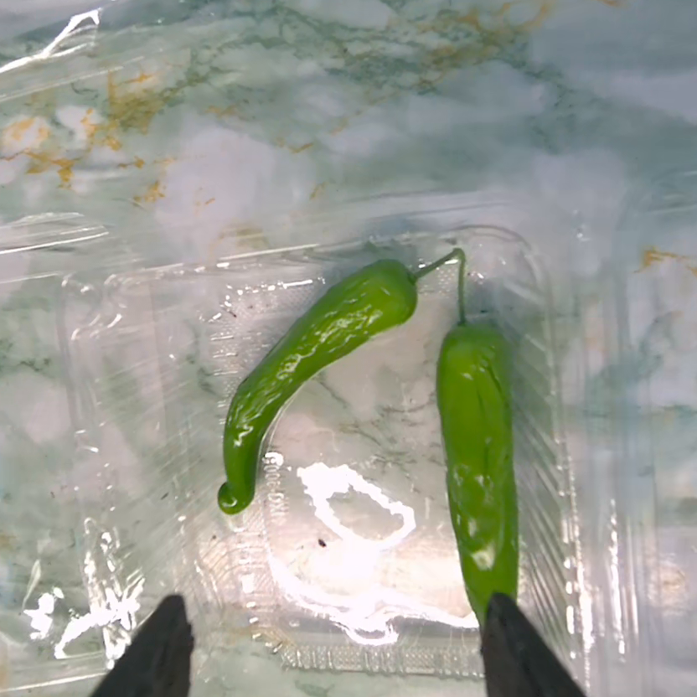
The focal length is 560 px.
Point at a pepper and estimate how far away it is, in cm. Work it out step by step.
Location: (470, 378)
Edge pixels: (444, 449), (512, 445)
Size in pixels = sqrt((512 - 444)^2 + (449 - 445)^2) = 68 px
Physical size ≈ 1.9 cm
Depth = focal length * physical size / size in pixels = 560 * 1.9 / 68 = 15.6 cm
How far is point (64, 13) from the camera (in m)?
0.19
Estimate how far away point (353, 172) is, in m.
0.18
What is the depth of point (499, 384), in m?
0.16
